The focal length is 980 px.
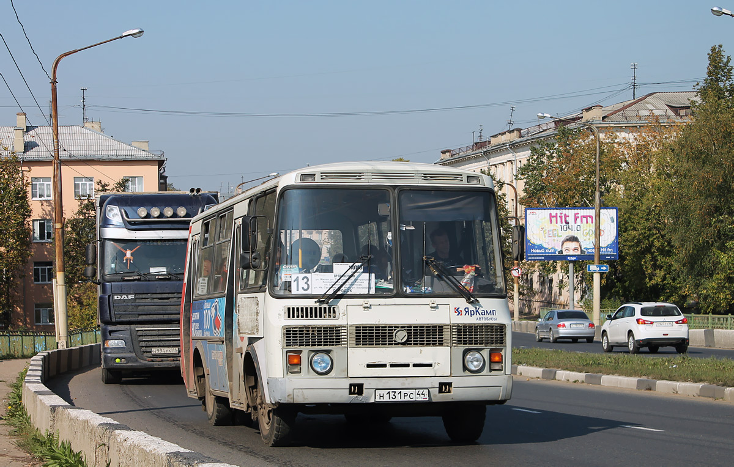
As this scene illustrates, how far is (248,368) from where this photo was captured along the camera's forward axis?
10.3m

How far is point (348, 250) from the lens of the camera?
9.41 meters

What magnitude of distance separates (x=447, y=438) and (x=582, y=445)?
1.48 meters

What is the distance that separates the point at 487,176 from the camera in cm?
1018

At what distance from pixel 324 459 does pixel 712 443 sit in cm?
417

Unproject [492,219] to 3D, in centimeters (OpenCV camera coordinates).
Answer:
(127, -15, 995)

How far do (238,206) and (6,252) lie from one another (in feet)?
206

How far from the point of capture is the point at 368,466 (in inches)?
346

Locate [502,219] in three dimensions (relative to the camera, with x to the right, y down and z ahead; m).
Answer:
(1.42, -0.15, 10.23)

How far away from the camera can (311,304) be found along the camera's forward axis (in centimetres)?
920

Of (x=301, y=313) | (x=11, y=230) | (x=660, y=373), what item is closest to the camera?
(x=301, y=313)

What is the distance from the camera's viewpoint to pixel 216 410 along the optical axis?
12156 mm

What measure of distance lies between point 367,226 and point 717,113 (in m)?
43.6

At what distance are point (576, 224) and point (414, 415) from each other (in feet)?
146

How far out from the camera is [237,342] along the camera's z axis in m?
10.6

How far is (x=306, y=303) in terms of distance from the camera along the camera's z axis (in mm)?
9203

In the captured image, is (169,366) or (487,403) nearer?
(487,403)

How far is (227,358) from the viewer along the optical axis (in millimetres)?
11117

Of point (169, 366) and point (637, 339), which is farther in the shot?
point (637, 339)

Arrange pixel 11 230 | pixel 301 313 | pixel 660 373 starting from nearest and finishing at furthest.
pixel 301 313, pixel 660 373, pixel 11 230

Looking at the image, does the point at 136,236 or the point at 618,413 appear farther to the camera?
the point at 136,236

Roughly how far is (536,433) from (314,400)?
11.0ft

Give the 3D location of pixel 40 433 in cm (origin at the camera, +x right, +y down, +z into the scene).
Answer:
(-370, 227, 1107)
